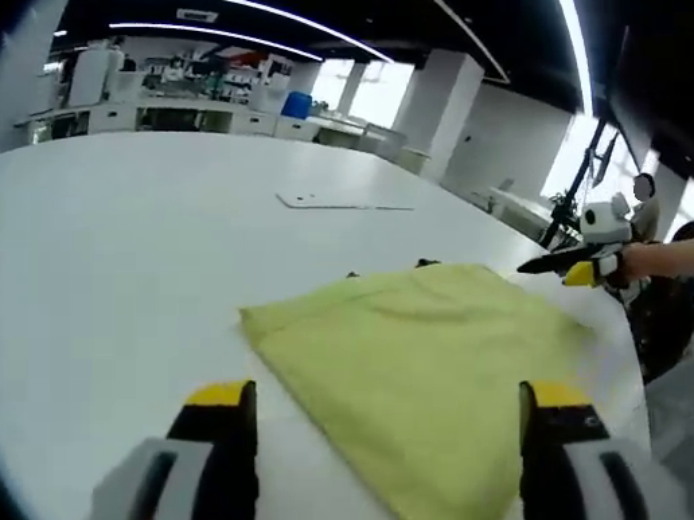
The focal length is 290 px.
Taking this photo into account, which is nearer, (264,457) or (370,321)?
(264,457)

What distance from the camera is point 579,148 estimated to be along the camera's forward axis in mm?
3179

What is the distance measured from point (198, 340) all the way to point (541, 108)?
5.440 metres

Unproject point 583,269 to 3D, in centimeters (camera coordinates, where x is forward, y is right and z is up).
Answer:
(24.0, 26.7, -1.0)

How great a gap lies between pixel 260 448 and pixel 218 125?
2658 mm

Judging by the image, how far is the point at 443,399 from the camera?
166 mm

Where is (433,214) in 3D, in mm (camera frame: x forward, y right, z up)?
(620, 197, 106)

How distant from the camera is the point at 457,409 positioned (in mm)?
161

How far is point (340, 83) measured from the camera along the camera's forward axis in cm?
580.9

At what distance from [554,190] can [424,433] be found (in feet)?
16.344

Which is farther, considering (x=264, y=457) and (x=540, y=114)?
(x=540, y=114)

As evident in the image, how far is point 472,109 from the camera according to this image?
4.370 m

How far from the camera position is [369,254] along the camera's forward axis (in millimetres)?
347

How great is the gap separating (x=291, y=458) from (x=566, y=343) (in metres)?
0.348

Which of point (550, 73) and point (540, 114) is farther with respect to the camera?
point (540, 114)

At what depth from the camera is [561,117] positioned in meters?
3.271

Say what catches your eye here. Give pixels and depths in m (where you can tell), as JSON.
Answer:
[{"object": "thin pale strip", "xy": [331, 207], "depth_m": 0.457}, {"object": "white table", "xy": [105, 285]}, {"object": "yellow-green garment", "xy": [432, 375], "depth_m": 0.184}]

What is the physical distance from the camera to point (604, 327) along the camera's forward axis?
357 mm
